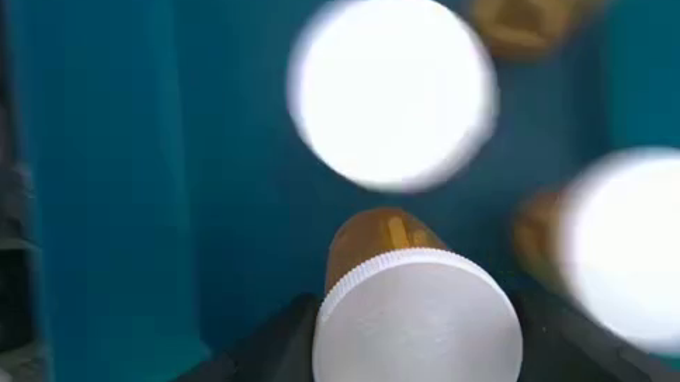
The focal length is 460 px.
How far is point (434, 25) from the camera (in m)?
0.101
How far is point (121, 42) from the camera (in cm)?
16.0
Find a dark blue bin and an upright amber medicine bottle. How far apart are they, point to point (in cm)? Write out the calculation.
Dark blue bin: at (231, 190), depth ≈ 18.1 cm
Upright amber medicine bottle: at (416, 347), depth ≈ 9.3 cm
Gap across the image ≈ 7.5 cm
Depth gap = 18.1 - 9.3 = 8.8 cm
Distance = √(gap across the image² + depth gap²) = √(7.5² + 8.8²) = 11.6 cm
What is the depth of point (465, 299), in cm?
9.1
